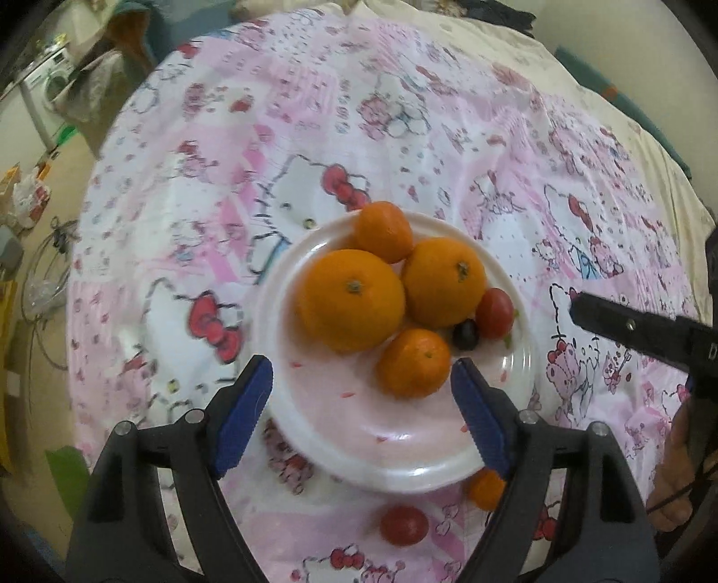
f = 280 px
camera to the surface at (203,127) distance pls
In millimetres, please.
The surface at (203,127) sits about 214 millimetres away.

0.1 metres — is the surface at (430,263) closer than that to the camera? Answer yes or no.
no

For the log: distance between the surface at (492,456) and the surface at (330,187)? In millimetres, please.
Approximately 224 millimetres.

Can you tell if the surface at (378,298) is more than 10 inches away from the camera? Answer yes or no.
no

